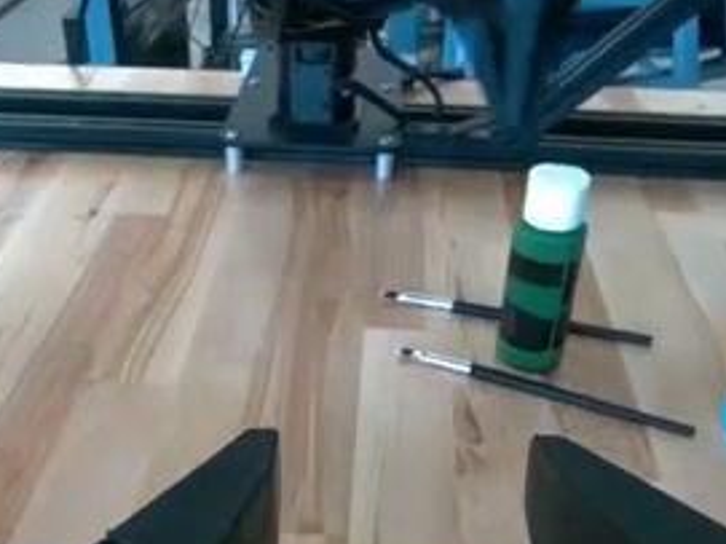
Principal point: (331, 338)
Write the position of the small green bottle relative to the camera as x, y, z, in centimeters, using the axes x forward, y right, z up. (39.0, 9.8, 3.8)
